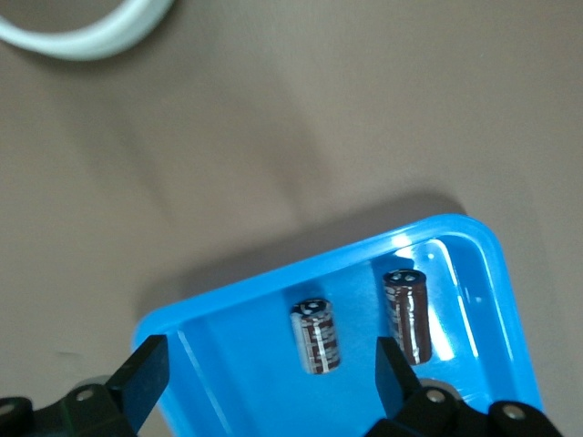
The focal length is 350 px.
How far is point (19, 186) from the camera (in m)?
0.261
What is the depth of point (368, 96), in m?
0.234
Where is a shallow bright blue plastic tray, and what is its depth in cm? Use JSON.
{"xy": [240, 382], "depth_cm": 28.7}
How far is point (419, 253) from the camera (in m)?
0.255
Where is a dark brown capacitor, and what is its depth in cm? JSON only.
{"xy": [405, 289], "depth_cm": 23.4}
